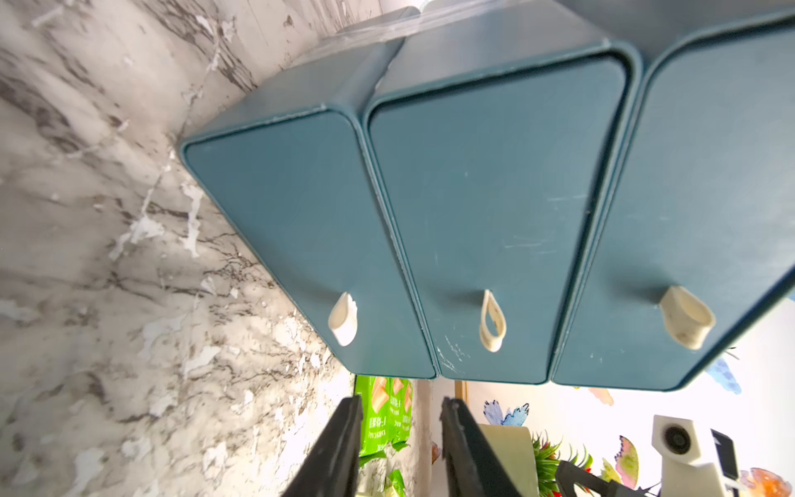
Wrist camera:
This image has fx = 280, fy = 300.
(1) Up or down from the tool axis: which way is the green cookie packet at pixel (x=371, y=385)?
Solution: down
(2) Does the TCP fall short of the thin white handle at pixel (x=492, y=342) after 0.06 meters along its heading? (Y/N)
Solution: N
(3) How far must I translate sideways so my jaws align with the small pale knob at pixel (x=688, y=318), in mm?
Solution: 107 to the right
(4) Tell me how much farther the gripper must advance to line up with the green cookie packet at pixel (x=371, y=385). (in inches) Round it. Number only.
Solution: 4
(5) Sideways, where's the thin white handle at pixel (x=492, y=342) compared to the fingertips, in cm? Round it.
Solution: 4 to the right
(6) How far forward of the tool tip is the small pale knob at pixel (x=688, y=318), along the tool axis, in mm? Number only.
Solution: 20
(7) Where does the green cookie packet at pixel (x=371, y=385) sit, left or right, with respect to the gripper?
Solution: left
